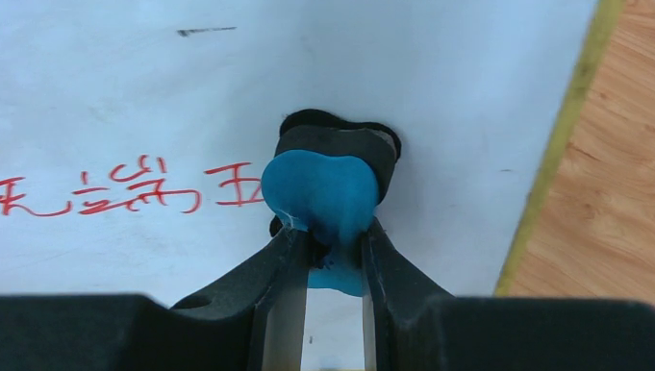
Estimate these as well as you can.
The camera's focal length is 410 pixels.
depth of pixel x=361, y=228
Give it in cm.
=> 12.9 cm.
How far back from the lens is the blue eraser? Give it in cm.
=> 12.4 cm.
